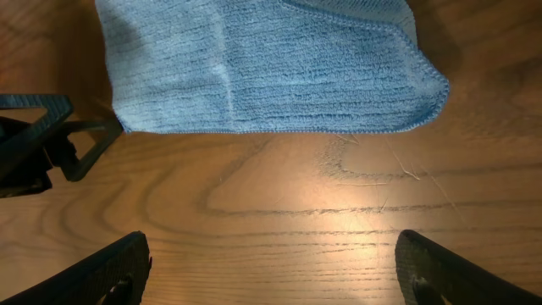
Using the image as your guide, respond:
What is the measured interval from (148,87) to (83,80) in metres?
0.11

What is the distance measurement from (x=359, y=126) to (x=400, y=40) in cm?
5.5

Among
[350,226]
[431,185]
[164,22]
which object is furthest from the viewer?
[164,22]

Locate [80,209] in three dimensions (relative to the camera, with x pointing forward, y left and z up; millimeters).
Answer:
(386, 267, -83)

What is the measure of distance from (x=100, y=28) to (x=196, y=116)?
140mm

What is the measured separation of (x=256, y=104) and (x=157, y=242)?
221 millimetres

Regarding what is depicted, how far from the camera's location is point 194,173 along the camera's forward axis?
263 mm

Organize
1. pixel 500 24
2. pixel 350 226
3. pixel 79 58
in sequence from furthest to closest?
pixel 79 58 > pixel 350 226 > pixel 500 24

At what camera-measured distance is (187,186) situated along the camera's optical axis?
10.71 inches

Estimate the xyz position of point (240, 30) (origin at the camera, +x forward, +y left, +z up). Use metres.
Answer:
(0.193, 0.019, 0.085)

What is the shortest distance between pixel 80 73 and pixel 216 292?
0.933 feet

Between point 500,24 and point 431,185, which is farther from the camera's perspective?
point 431,185

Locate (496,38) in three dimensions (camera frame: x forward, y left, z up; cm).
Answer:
(13.8, -11.6, 5.7)

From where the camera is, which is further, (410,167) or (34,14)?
(34,14)

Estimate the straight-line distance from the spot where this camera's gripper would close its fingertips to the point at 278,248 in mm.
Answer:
154

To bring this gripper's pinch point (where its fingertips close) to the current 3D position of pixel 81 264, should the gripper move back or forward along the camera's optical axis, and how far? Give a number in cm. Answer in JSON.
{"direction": "back", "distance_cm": 2.4}

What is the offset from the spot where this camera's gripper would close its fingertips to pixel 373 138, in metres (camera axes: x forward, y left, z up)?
(0.084, -0.069, 0.043)

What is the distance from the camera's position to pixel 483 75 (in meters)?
0.14

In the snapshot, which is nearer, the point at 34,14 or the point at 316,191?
the point at 316,191

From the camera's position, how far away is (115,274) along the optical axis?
0.256 feet

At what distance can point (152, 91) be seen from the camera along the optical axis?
25.4 cm

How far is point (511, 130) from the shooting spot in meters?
0.14

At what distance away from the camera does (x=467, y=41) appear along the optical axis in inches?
5.65

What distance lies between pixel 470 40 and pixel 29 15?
43.2cm

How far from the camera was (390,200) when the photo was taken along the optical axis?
18.4cm

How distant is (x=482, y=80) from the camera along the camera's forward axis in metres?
0.14

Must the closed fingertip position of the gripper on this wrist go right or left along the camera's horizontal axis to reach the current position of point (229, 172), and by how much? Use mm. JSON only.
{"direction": "left", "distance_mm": 34}
